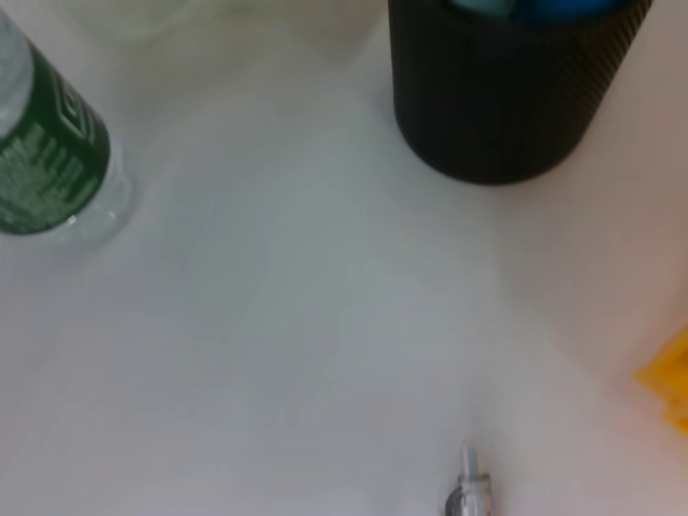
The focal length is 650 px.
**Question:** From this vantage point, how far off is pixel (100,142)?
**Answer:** 0.237 metres

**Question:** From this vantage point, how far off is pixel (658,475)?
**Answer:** 0.219 metres

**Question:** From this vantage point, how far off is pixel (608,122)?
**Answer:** 0.258 metres

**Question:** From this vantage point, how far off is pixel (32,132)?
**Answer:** 0.199 metres

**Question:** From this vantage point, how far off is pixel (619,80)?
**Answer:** 0.263 metres

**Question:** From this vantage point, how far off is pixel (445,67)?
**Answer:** 0.190 metres

